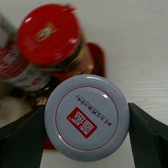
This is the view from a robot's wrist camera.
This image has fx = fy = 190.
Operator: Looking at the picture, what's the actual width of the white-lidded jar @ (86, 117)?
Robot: Around 2.2 inches.
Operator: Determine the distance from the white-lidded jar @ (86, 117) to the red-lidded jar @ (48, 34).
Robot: Around 4.0 inches.
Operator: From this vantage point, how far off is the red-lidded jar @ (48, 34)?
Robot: Around 7.2 inches.
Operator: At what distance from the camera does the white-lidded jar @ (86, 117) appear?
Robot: Around 4.8 inches.
